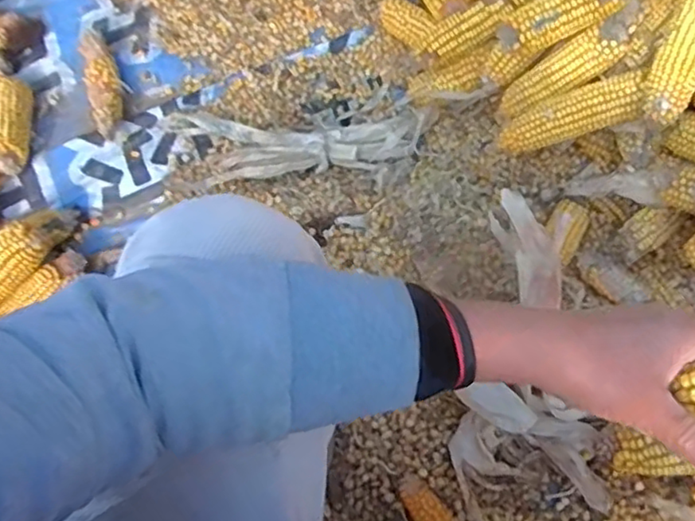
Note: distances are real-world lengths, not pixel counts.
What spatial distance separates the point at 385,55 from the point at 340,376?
640mm

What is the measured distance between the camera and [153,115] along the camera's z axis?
870mm

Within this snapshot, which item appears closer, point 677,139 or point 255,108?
point 677,139

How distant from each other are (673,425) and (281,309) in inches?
8.21

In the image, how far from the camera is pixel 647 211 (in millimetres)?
668

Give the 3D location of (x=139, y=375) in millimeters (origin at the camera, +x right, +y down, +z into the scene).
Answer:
(-91, 50, 295)

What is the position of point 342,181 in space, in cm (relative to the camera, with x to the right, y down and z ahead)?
(-0.4, -10.0, 80.2)

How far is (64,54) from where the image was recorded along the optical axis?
92.4cm

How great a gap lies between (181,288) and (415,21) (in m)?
0.62

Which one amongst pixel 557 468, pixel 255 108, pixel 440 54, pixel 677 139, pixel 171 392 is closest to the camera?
pixel 171 392

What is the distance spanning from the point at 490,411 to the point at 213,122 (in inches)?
19.52

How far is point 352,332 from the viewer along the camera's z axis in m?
0.32

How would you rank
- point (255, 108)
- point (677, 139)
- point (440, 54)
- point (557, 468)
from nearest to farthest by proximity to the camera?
point (677, 139) → point (557, 468) → point (440, 54) → point (255, 108)

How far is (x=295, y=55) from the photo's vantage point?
867mm

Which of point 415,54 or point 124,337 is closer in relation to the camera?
point 124,337

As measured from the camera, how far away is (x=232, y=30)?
2.909ft

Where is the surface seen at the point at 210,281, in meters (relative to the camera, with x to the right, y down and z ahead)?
(-0.065, 0.010, 0.315)

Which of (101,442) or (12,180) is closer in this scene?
(101,442)

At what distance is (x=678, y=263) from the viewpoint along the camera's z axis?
0.68 metres

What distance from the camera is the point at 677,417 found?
12.39 inches

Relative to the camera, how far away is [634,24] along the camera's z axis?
25.77 inches

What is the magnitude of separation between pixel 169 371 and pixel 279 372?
4.8 cm

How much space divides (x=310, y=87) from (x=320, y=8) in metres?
0.12
